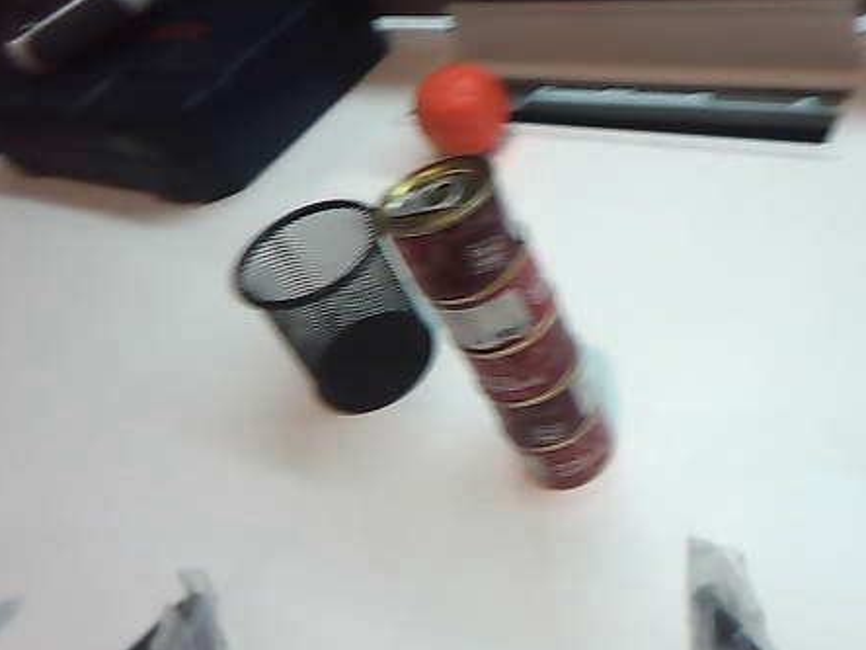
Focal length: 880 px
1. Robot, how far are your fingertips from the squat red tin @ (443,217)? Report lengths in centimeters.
From the end effector fingertips to the squat red tin @ (443,217) it is 25.9 cm.
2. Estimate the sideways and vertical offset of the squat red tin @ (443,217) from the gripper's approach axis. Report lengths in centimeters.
The in-plane displacement from the gripper axis to the squat red tin @ (443,217) amounts to 3.2 cm left and 8.6 cm down.
